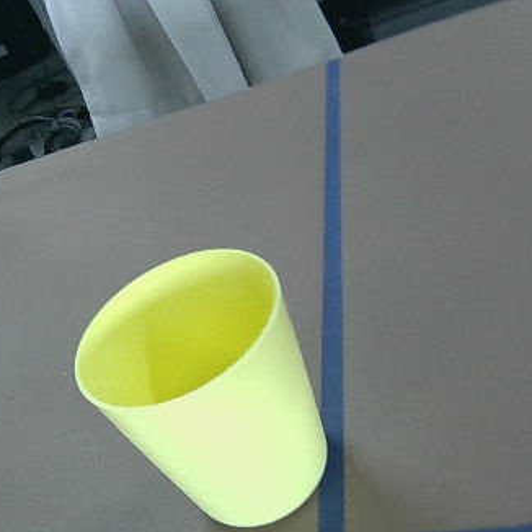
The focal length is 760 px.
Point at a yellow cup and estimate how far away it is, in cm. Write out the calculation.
Position in the image: (190, 363)
Edges: (131, 284), (320, 474)
Size in the image = √((320 - 131)² + (474 - 284)²) = 268 px
True size ≈ 10.1 cm
Depth = focal length · true size / size in the image = 760 · 10.1 / 268 = 28.6 cm
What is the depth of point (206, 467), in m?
0.254
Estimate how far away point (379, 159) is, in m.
0.445
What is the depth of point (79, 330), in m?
0.438
